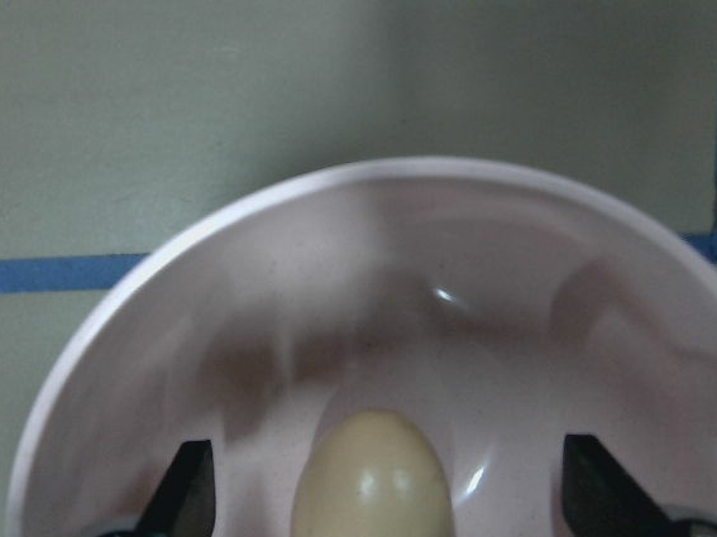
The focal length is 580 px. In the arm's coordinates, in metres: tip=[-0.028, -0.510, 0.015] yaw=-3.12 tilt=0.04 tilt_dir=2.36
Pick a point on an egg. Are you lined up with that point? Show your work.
Egg: at (373, 483)
Spot straight below the gripper: (383, 454)
Offset right in the picture ≈ -0.004 m
Offset up in the picture ≈ 0.000 m
Picture right, in the arm's axes = (cos(yaw), sin(yaw)) = (cos(-3.12), sin(-3.12)) = (-1.000, -0.022)
Picture up, in the arm's axes = (-sin(yaw), cos(yaw)) = (0.022, -1.000)
Move = offset right × picture right + offset up × picture up = -0.004 × (-1.000, -0.022) + 0.000 × (0.022, -1.000) = (0.004, 0.000) m
Target = tip + move = (-0.028, -0.510) + (0.004, 0.000) = (-0.024, -0.510) m
Length of the move = √(0.004² + 0.000²) = 0.004 m
Lined up (within 0.02 m)? 0.004 < 0.02, so yes
